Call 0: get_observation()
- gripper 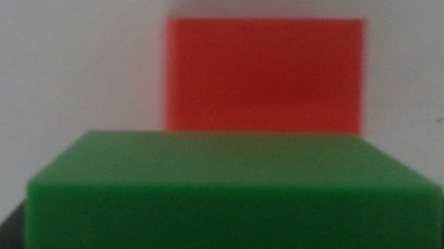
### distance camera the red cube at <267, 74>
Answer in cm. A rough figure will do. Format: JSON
{"value_cm": 19}

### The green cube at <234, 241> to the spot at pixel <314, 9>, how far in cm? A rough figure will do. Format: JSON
{"value_cm": 15}

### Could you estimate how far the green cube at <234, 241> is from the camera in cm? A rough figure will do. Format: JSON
{"value_cm": 10}

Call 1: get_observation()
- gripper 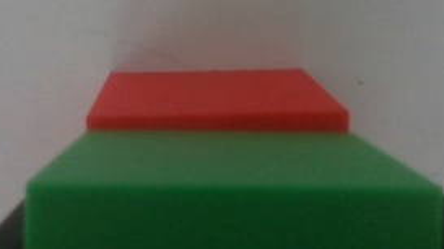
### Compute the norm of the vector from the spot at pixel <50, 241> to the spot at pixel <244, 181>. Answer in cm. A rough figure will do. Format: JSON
{"value_cm": 3}

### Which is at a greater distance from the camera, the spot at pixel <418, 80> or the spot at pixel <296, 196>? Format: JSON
{"value": "spot at pixel <418, 80>"}

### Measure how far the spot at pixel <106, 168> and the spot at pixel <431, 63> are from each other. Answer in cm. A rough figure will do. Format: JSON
{"value_cm": 10}

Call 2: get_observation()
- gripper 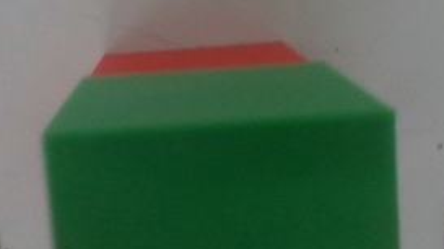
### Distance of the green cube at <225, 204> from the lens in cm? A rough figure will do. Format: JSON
{"value_cm": 12}

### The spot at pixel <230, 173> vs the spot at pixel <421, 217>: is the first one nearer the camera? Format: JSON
{"value": true}

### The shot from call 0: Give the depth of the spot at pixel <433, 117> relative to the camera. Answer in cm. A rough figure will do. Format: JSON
{"value_cm": 24}

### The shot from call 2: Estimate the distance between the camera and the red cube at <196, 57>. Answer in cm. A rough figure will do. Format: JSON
{"value_cm": 18}

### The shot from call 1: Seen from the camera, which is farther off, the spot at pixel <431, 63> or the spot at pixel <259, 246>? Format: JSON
{"value": "spot at pixel <431, 63>"}

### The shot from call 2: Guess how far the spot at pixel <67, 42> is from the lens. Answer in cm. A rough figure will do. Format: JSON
{"value_cm": 19}

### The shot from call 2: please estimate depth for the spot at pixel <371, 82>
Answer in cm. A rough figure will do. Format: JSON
{"value_cm": 20}

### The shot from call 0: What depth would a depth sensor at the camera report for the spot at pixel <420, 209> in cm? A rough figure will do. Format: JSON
{"value_cm": 10}

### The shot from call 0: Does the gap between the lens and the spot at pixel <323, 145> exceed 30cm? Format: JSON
{"value": false}

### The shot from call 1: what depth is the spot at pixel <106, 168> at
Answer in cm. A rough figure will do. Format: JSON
{"value_cm": 11}

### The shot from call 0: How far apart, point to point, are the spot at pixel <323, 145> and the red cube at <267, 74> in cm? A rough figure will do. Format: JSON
{"value_cm": 4}

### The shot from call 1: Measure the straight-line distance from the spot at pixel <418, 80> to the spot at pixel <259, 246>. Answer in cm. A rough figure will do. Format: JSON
{"value_cm": 10}

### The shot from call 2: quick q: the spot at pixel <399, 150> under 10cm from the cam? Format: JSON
{"value": false}

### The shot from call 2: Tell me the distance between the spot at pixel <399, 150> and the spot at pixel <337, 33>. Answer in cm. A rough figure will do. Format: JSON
{"value_cm": 4}

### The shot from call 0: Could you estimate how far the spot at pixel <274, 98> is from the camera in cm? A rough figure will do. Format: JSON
{"value_cm": 19}

